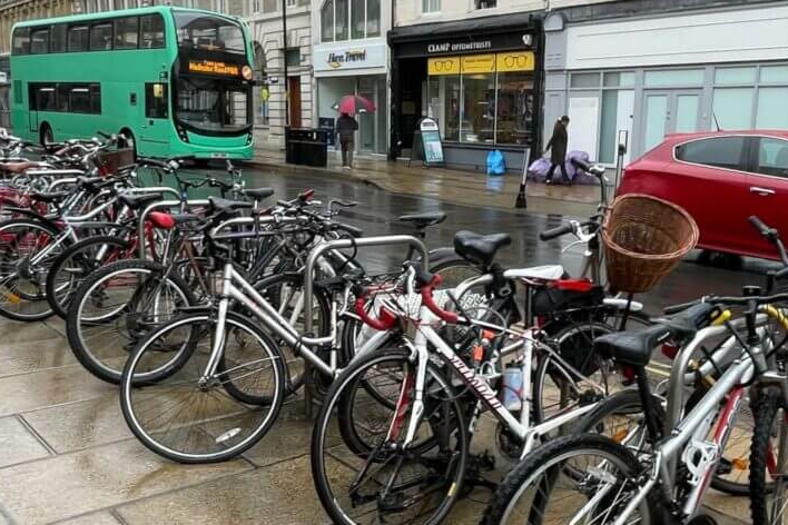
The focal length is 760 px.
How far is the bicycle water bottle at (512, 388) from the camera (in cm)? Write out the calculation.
Edges: (513, 366), (511, 411)
Real size: about 19.4 cm
Size in pixels = sqrt((513 - 511)^2 + (411 - 366)^2) = 45 px
Distance = focal length * real size / size in pixels = 760 * 19.4 / 45 = 327.6 cm
